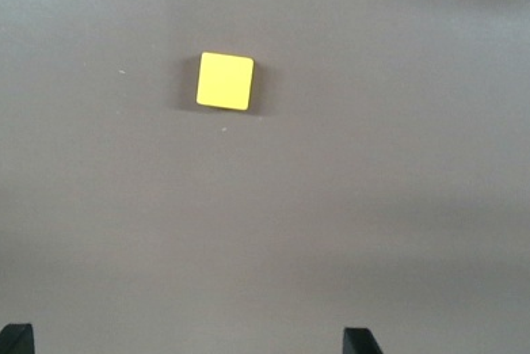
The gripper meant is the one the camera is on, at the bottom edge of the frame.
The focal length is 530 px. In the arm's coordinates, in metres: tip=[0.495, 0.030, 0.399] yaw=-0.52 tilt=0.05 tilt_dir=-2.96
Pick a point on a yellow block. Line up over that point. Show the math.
Yellow block: at (227, 73)
Going straight down, the gripper lands at: (229, 149)
Offset right in the image ≈ 0.000 m
Offset up in the image ≈ 0.081 m
Image right, in the arm's axes = (cos(yaw), sin(yaw)) = (cos(-0.52), sin(-0.52)) = (0.868, -0.497)
Image up, in the arm's axes = (-sin(yaw), cos(yaw)) = (0.497, 0.868)
Move = offset right × image right + offset up × image up = 0.000 × (0.868, -0.497) + 0.081 × (0.497, 0.868) = (0.040, 0.070) m
Goal = tip + move = (0.495, 0.030) + (0.040, 0.070) = (0.535, 0.100) m
Length of the move = √(0.040² + 0.070²) = 0.081 m
Lined up already (within 0.02 m)? 0.081 ≥ 0.02, so no
